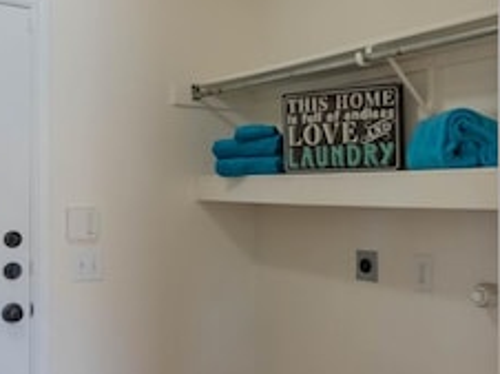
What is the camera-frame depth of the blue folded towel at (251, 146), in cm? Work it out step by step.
Opposite edges: (211, 149), (282, 144)
Real span across the view ≈ 27.6 cm
Span in the image = √((282 - 211)² + (149 - 144)²) = 71 px
Focal length ≈ 660 px
Depth = focal length × real span / span in the image = 660 × 27.6 / 71 = 256.6 cm
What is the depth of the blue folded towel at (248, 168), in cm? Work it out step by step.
Opposite edges: (214, 168), (283, 165)
Real span across the view ≈ 27.3 cm
Span in the image = √((283 - 214)² + (168 - 165)²) = 69 px
Depth = focal length × real span / span in the image = 660 × 27.3 / 69 = 261.1 cm
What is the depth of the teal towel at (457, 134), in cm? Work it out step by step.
Opposite edges: (407, 140), (498, 136)
Real span across the view ≈ 25.8 cm
Span in the image = √((498 - 407)² + (140 - 136)²) = 91 px
Depth = focal length × real span / span in the image = 660 × 25.8 / 91 = 187.1 cm
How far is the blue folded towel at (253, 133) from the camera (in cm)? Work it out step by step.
Opposite edges: (232, 135), (279, 130)
Real span across the view ≈ 18.1 cm
Span in the image = √((279 - 232)² + (135 - 130)²) = 47 px
Depth = focal length × real span / span in the image = 660 × 18.1 / 47 = 254.2 cm
